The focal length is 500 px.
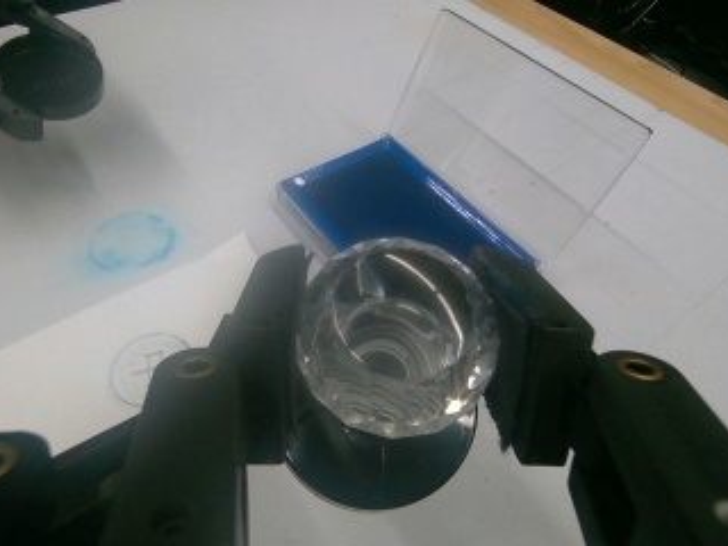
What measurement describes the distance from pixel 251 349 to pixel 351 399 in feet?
0.07

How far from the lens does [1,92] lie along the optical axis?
10.03 inches

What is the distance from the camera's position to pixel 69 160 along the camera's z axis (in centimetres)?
32.2

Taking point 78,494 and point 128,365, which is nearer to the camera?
point 78,494

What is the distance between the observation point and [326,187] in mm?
298

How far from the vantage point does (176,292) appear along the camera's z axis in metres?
0.26

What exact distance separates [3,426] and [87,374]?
0.04 metres

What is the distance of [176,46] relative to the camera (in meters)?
0.41

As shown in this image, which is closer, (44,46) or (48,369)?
(48,369)

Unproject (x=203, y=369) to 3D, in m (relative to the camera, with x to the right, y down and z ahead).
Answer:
(-0.023, 0.014, 0.071)

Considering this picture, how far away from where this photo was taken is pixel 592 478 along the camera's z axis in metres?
0.07

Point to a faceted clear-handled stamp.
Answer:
(394, 335)

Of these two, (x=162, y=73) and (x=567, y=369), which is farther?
(x=162, y=73)

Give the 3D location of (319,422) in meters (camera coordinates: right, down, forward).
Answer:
(-0.009, 0.029, 0.096)

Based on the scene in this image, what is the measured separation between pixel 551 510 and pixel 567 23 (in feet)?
1.59

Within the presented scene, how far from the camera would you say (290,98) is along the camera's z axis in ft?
1.24

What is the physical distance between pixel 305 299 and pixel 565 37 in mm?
510

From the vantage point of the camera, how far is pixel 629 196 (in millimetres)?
331
